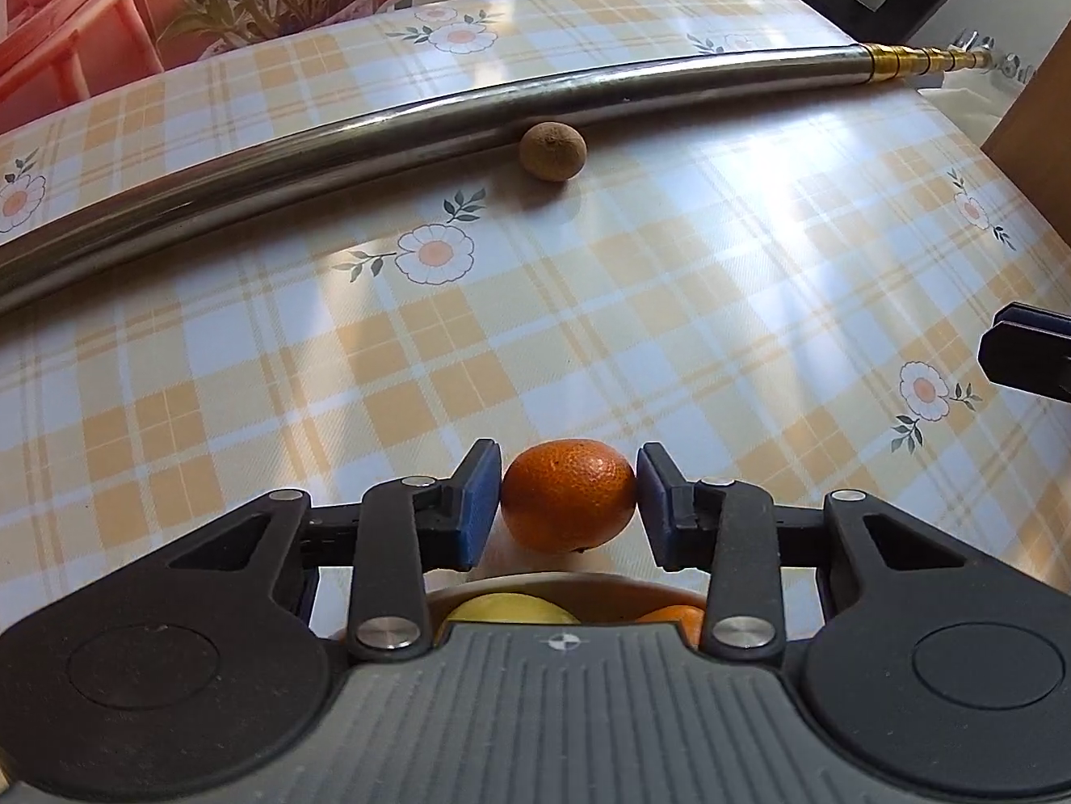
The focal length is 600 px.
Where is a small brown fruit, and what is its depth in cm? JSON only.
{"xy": [551, 152], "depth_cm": 24.4}
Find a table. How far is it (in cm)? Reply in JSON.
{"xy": [658, 291], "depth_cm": 23.6}
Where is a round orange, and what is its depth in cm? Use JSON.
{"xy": [569, 494], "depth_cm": 13.4}
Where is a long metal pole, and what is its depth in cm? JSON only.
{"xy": [416, 129], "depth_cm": 23.0}
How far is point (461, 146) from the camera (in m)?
0.244
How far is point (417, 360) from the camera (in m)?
0.201
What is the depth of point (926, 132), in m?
0.360
